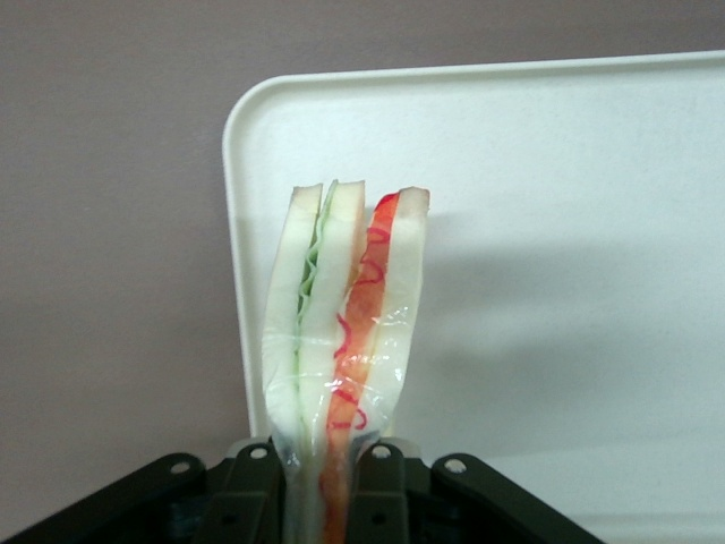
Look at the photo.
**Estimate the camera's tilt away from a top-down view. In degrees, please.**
10 degrees

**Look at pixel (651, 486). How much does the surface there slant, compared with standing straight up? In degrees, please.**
88 degrees

